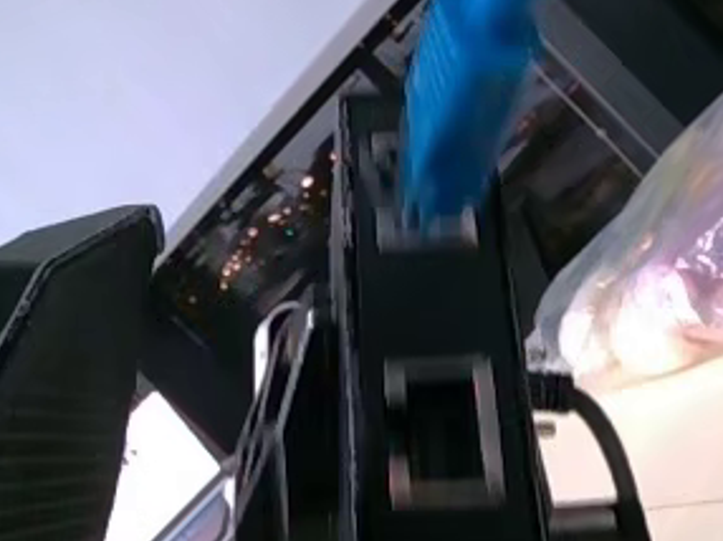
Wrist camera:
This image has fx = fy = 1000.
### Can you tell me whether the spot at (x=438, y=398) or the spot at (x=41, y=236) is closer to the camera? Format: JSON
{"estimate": "spot at (x=41, y=236)"}

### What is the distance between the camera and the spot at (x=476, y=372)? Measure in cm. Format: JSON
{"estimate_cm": 11.7}

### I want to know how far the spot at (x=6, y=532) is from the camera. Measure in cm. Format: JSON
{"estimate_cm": 6.9}

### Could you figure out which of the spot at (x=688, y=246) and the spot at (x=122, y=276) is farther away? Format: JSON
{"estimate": "spot at (x=688, y=246)"}

